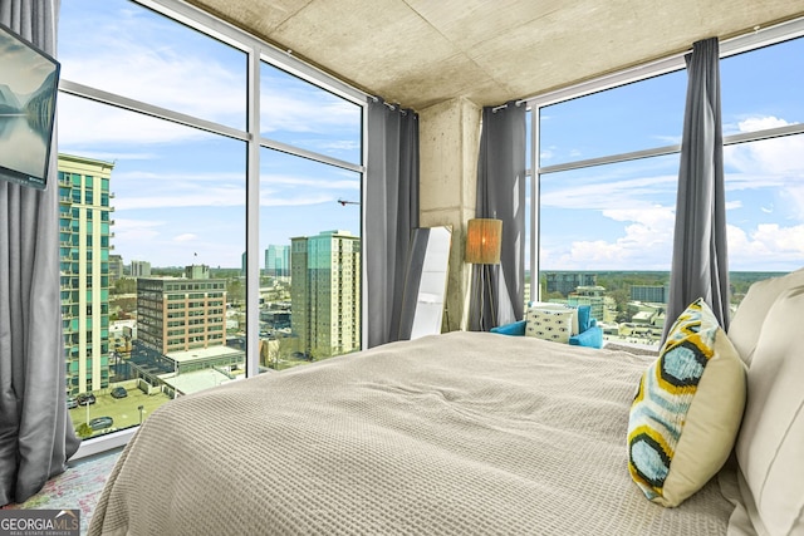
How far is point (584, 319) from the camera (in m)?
3.209
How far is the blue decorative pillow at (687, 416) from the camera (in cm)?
69.6
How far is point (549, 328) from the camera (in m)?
3.090
